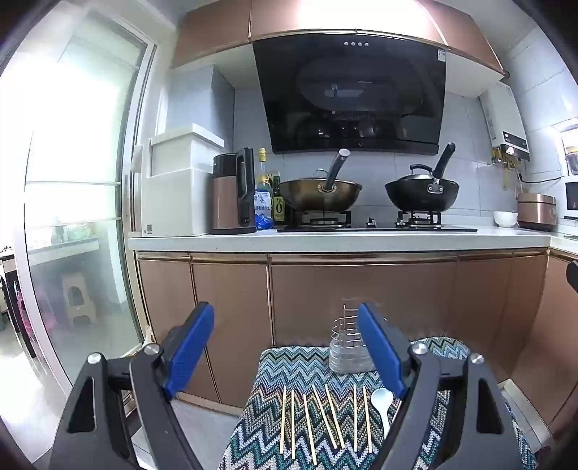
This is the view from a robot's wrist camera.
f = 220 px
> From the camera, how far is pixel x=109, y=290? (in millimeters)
788
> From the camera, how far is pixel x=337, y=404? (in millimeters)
387
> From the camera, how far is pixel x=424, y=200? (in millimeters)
681
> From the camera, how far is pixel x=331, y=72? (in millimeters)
706
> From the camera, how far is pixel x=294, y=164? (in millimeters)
1132
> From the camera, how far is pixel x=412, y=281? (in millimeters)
555
